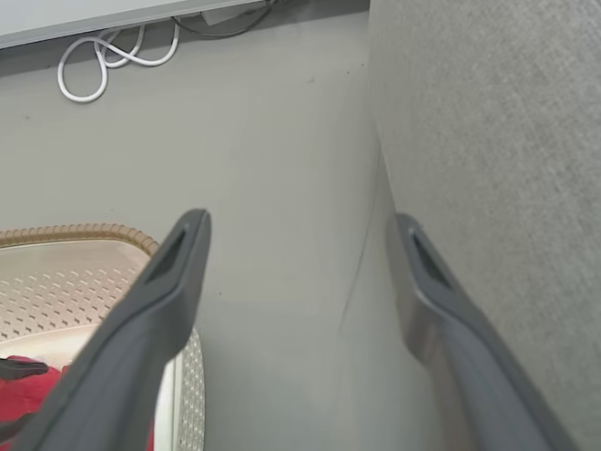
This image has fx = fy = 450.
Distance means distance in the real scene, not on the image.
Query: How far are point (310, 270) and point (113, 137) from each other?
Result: around 34.5 cm
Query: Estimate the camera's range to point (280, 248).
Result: around 48.9 cm
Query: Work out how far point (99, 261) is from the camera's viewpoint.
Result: around 35.8 cm
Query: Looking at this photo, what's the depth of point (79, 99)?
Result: around 65.0 cm
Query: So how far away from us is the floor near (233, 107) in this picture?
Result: around 61.0 cm
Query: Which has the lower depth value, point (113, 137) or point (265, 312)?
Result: point (265, 312)
